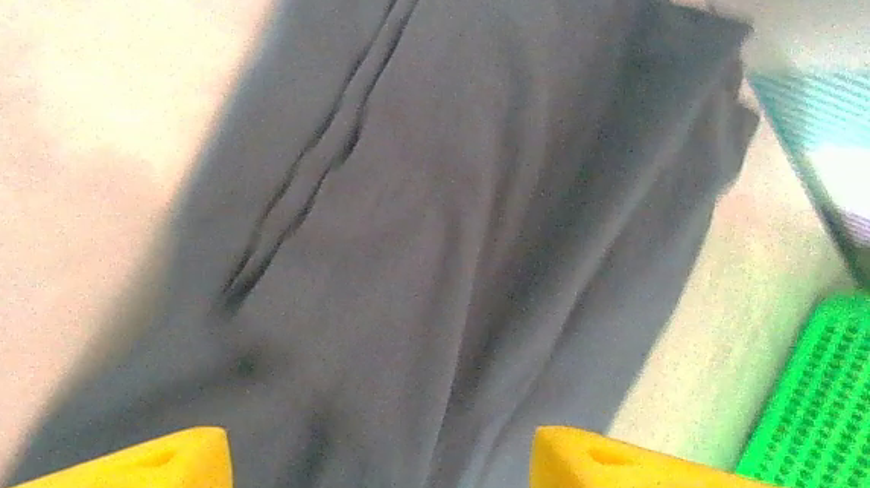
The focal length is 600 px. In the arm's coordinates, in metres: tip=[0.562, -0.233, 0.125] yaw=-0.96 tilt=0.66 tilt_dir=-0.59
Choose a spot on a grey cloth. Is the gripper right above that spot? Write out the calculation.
Grey cloth: at (466, 166)
Spot straight below the gripper: (167, 288)
Offset right in the image ≈ 0.114 m
Offset up in the image ≈ 0.029 m
Image right, in the arm's axes = (cos(yaw), sin(yaw)) = (cos(-0.96), sin(-0.96)) = (0.574, -0.819)
Image up, in the arm's axes = (-sin(yaw), cos(yaw)) = (0.819, 0.574)
Move = offset right * image right + offset up * image up = 0.114 * (0.574, -0.819) + 0.029 * (0.819, 0.574) = (0.089, -0.077) m
Target = tip + move = (0.562, -0.233) + (0.089, -0.077) = (0.651, -0.310) m
Distance to move = sqrt(0.089^2 + (-0.077)^2) = 0.118 m
Lined up (within 0.02 m)? 0.118 >= 0.02, so no
